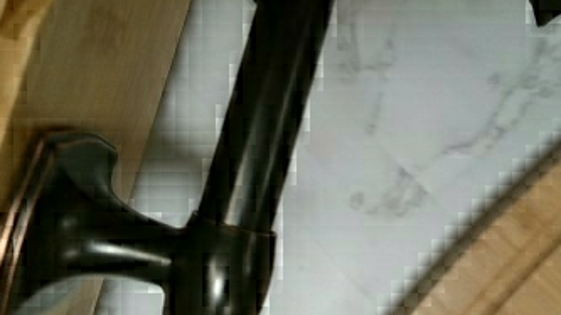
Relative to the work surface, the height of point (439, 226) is 0 cm.
